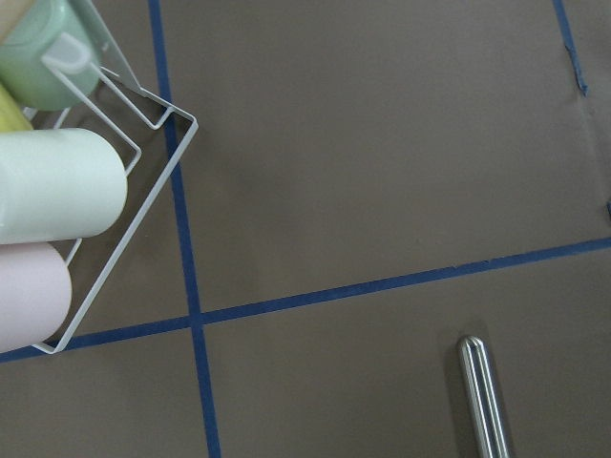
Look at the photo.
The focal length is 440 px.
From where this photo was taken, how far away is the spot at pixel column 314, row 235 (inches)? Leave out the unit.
15.6
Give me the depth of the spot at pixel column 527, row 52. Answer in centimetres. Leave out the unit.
44.0
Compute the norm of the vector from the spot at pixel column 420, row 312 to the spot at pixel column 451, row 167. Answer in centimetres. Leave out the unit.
13.8
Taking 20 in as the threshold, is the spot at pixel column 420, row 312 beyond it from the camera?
No
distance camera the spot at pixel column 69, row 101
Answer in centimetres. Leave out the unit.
29.1
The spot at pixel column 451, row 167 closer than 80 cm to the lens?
Yes
